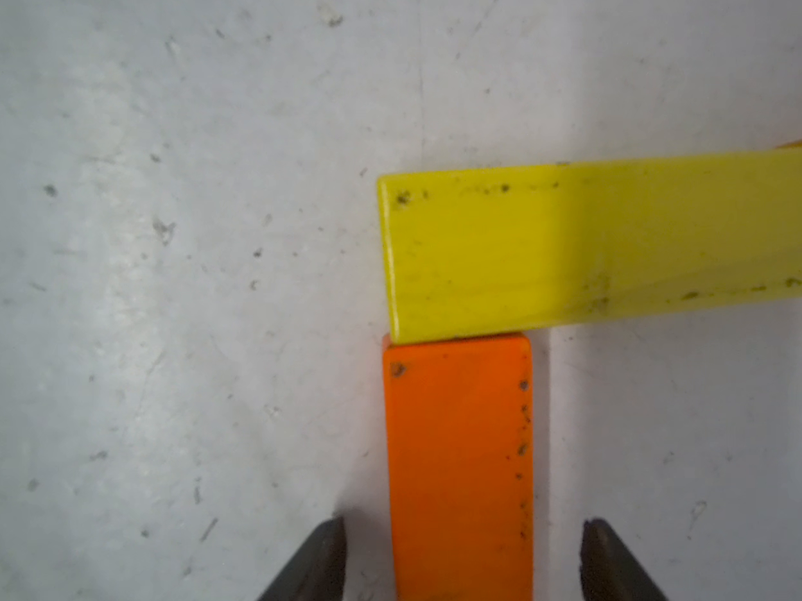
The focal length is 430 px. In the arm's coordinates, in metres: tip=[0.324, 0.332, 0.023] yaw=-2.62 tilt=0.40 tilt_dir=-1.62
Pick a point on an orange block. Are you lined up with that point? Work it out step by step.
Orange block: at (460, 480)
Where the gripper would land: (466, 544)
Gap right in the picture ≈ -0.003 m
Gap up in the picture ≈ 0.019 m
Picture right, in the arm's axes = (cos(yaw), sin(yaw)) = (cos(-2.62), sin(-2.62)) = (-0.867, -0.498)
Picture up, in the arm's axes = (-sin(yaw), cos(yaw)) = (0.498, -0.867)
Move = gap right × picture right + gap up × picture up = -0.003 × (-0.867, -0.498) + 0.019 × (0.498, -0.867) = (0.012, -0.015) m
Target = tip + move = (0.324, 0.332) + (0.012, -0.015) = (0.336, 0.317) m
Distance to move = √(0.012² + (-0.015)²) = 0.019 m
Lined up (within 0.02 m)? 0.019 < 0.02, so yes
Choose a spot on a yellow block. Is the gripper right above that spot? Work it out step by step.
Yellow block: at (597, 247)
Where the gripper would land: (466, 544)
Gap right in the picture ≈ 0.022 m
Gap up in the picture ≈ 0.061 m
Picture right, in the arm's axes = (cos(yaw), sin(yaw)) = (cos(-2.62), sin(-2.62)) = (-0.867, -0.498)
Picture up, in the arm's axes = (-sin(yaw), cos(yaw)) = (0.498, -0.867)
Move = gap right × picture right + gap up × picture up = 0.022 × (-0.867, -0.498) + 0.061 × (0.498, -0.867) = (0.011, -0.064) m
Target = tip + move = (0.324, 0.332) + (0.011, -0.064) = (0.335, 0.268) m
Distance to move = √(0.011² + (-0.064)²) = 0.065 m
Lined up (within 0.02 m)? 0.065 ≥ 0.02, so no
